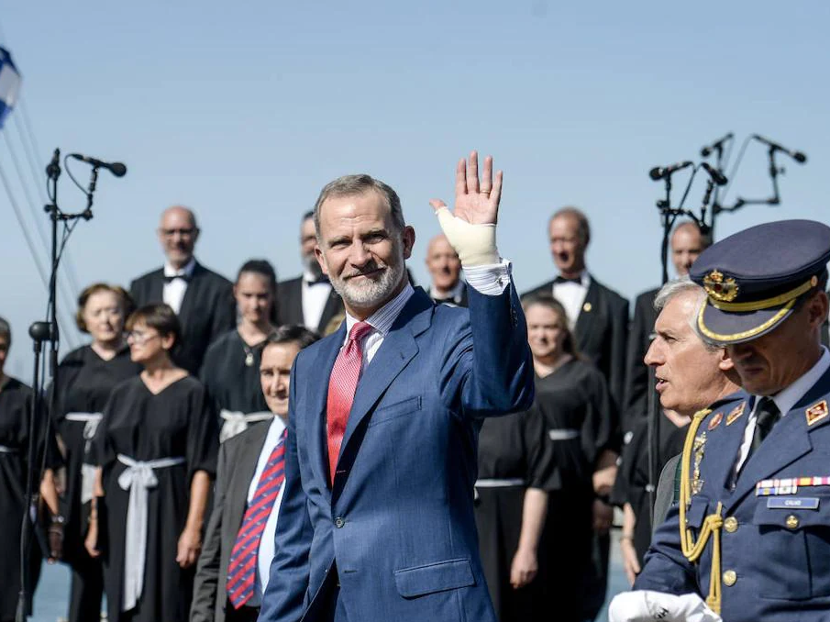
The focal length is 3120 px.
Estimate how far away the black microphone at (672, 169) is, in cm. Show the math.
Opposite edges: (648, 175), (692, 166)
Real size across the line of sight: about 17.8 cm
Size in pixels = sqrt((692 - 648)^2 + (175 - 166)^2) = 45 px
Depth = focal length * real size / size in pixels = 3120 * 17.8 / 45 = 1234.1 cm
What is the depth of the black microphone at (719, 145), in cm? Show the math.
Opposite edges: (699, 156), (734, 135)
Real size across the line of sight: about 16.8 cm
Size in pixels = sqrt((734 - 699)^2 + (156 - 135)^2) = 41 px
Depth = focal length * real size / size in pixels = 3120 * 16.8 / 41 = 1278.4 cm
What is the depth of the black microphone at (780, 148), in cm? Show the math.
Opposite edges: (752, 137), (807, 159)
Real size across the line of sight: about 27.2 cm
Size in pixels = sqrt((807 - 752)^2 + (159 - 137)^2) = 59 px
Depth = focal length * real size / size in pixels = 3120 * 27.2 / 59 = 1438.4 cm
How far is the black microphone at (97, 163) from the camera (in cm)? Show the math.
Opposite edges: (68, 155), (127, 168)
Real size across the line of sight: about 24.4 cm
Size in pixels = sqrt((127 - 68)^2 + (168 - 155)^2) = 60 px
Depth = focal length * real size / size in pixels = 3120 * 24.4 / 60 = 1268.8 cm
